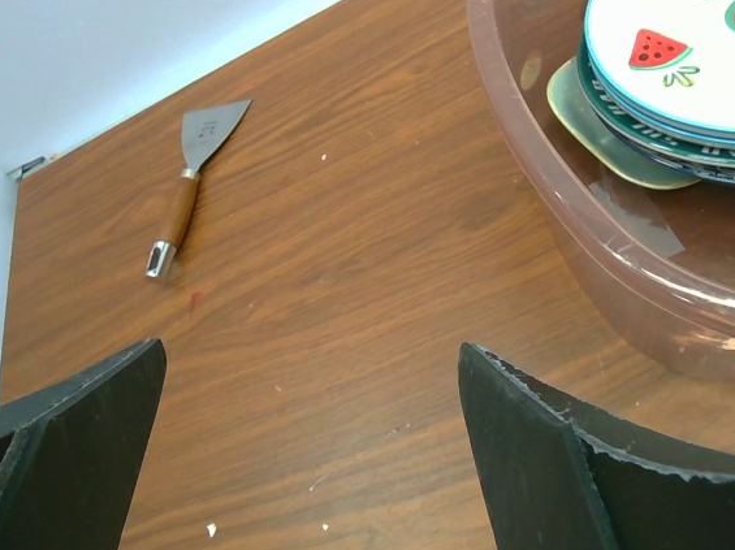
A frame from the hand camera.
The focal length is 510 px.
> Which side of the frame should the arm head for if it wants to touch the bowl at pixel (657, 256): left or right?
Right.
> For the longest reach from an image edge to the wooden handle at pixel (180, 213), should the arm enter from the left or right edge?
Right.
